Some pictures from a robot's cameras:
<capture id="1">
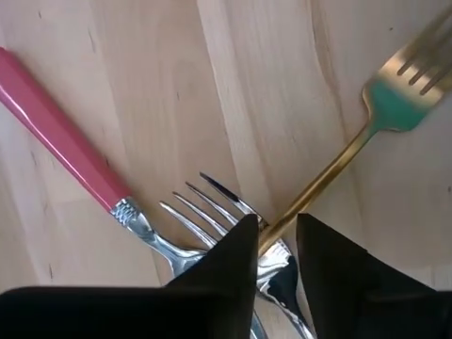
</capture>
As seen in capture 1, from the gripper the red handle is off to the left.
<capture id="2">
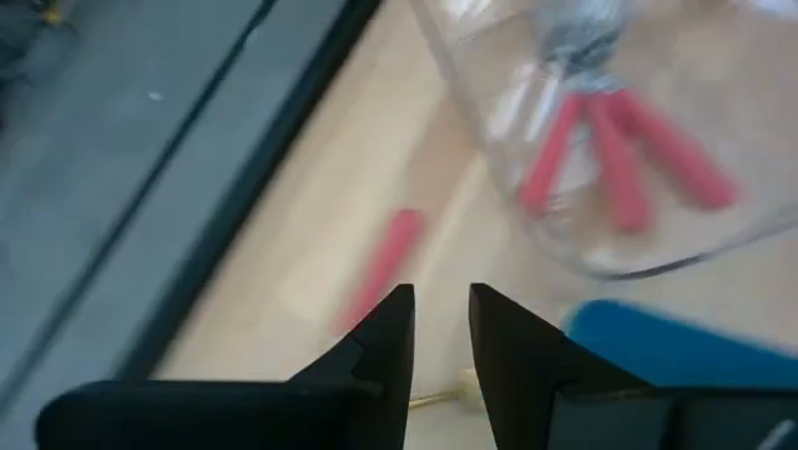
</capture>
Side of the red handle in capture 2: right.
